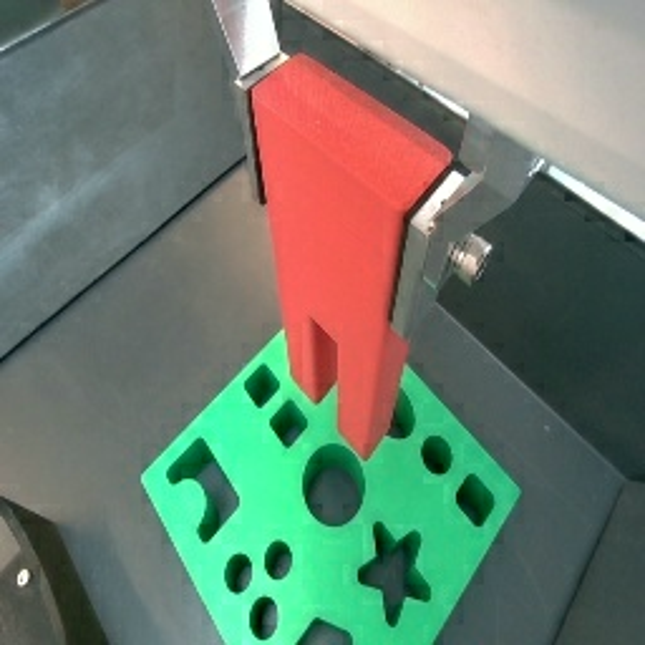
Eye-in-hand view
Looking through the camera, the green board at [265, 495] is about 32.8 cm away.
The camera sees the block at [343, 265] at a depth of 13.7 cm.
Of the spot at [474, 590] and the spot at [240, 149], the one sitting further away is the spot at [240, 149].
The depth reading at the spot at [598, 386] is 35.6 cm.
